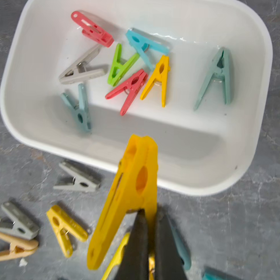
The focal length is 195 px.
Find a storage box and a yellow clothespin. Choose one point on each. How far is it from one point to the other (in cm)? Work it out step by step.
Storage box: at (23, 33), depth ≈ 20.0 cm
Yellow clothespin: at (130, 191), depth ≈ 7.7 cm
Offset in the image plane ≈ 16.0 cm
Depth offset = 20.0 - 7.7 = 12.3 cm
Distance = √(offset in the image plane² + depth offset²) = √(16.0² + 12.3²) = 20.2 cm
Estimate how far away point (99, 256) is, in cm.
6.9
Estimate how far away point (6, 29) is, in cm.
28.4
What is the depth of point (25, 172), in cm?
25.3
